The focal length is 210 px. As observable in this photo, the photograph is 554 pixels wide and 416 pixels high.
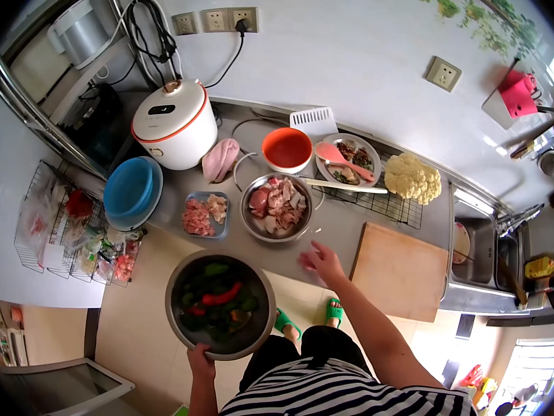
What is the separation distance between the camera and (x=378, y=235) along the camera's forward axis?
59.5 cm

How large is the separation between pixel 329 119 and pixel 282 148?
20.2cm

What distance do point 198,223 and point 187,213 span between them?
5.3cm

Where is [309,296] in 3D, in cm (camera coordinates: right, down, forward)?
(20.6, 56.8, 127.4)

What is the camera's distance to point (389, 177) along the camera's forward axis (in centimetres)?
58.8

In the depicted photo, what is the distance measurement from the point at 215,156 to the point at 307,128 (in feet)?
1.02

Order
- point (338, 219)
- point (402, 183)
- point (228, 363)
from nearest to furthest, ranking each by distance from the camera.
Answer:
point (402, 183) → point (338, 219) → point (228, 363)

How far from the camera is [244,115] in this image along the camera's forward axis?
80.7cm

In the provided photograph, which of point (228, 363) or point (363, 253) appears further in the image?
point (228, 363)

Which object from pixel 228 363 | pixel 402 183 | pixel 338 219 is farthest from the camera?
pixel 228 363

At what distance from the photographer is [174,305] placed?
0.46m

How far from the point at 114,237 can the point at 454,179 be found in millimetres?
1796

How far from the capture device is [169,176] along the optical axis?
70.1 centimetres

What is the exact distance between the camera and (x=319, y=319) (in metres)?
1.16

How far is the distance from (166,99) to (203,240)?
44.4cm

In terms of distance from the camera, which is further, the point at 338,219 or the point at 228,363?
the point at 228,363

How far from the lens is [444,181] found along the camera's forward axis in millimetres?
697

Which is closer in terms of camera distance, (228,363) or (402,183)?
(402,183)

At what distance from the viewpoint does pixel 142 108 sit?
0.51m

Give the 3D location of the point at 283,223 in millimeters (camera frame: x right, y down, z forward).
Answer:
(19, 43, 608)

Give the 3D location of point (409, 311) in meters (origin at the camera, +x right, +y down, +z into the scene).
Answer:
(0.412, 0.321, 0.511)

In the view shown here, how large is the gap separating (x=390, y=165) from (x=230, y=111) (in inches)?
25.82

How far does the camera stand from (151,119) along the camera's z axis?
481 mm
